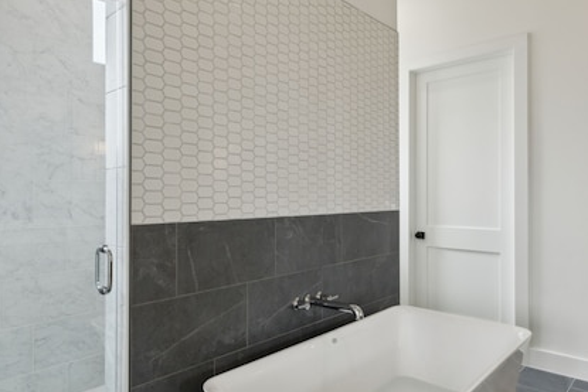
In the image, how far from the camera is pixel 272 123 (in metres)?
1.71

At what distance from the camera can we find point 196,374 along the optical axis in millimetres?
1374

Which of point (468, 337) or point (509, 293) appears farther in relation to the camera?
point (509, 293)

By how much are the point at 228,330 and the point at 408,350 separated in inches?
43.7

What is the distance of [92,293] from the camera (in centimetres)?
195

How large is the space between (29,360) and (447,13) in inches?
147

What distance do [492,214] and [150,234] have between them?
2702 millimetres

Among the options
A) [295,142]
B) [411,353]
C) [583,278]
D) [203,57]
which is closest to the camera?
[203,57]

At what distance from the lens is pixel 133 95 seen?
121cm

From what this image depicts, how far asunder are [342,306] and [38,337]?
171 centimetres

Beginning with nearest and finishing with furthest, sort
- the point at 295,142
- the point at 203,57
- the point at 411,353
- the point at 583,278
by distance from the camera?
1. the point at 203,57
2. the point at 295,142
3. the point at 411,353
4. the point at 583,278

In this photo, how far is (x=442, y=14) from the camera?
3308 mm

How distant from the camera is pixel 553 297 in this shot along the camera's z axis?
2.91 meters

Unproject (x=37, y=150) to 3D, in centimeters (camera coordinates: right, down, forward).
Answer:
(-149, -26, 214)

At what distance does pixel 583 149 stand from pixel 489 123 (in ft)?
1.94

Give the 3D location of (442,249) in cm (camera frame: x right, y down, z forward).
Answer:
(118, 44, 343)

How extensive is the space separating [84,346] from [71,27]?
5.49 ft

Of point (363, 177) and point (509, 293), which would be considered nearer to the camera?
point (363, 177)

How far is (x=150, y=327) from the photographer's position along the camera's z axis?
1.24 meters

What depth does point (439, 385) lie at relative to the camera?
2.08m

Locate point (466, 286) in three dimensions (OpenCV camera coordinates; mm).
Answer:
(1316, 707, 3299)

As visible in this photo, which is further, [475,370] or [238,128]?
[475,370]

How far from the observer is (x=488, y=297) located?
3200 mm
